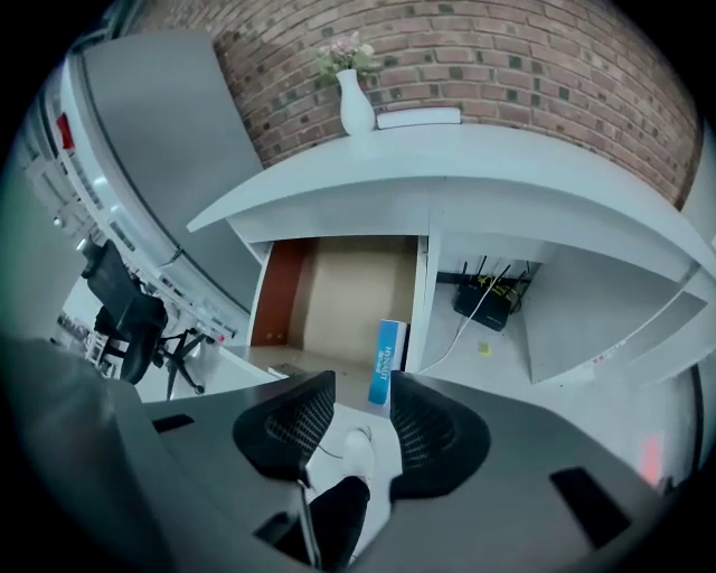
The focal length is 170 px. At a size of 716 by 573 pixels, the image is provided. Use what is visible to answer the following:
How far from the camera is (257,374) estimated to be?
0.681ft

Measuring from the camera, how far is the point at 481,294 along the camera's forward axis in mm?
771

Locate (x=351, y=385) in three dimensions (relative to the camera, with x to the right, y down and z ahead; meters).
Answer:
(-0.013, 0.134, 0.213)

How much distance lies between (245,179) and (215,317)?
2.926ft

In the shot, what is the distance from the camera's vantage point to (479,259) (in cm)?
72.0

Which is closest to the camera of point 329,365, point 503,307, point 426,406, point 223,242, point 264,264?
point 426,406

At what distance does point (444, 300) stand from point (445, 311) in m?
0.068

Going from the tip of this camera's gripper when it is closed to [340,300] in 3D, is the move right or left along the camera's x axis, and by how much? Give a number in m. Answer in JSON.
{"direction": "left", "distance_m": 0.036}

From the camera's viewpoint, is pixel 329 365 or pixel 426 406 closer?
pixel 426 406

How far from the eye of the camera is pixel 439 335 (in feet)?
2.490

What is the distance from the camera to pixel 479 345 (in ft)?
2.228

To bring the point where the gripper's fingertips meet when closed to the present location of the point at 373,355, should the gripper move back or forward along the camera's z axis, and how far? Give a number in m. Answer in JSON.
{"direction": "forward", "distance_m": 0.194}

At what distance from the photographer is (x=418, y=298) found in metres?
0.204

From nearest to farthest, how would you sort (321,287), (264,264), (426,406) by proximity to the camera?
(426,406) < (264,264) < (321,287)

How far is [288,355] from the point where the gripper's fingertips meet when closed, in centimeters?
24.1

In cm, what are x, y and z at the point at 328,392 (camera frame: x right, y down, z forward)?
(-2.1, 6.6, 9.6)

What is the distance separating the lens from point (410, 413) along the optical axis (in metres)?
0.077

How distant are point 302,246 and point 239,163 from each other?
56.9 cm

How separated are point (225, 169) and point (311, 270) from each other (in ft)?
1.945

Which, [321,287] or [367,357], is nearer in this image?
[367,357]

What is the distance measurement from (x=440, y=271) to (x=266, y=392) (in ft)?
3.080

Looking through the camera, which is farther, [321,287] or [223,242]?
[223,242]

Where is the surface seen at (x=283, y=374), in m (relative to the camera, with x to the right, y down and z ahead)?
(-0.101, 0.114, 0.196)

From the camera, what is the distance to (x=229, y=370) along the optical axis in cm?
89.0

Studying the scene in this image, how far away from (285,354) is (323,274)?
0.621 feet

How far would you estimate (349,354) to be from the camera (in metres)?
0.316

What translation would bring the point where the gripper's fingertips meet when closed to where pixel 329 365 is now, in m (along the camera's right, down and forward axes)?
(-0.048, 0.082, 0.170)
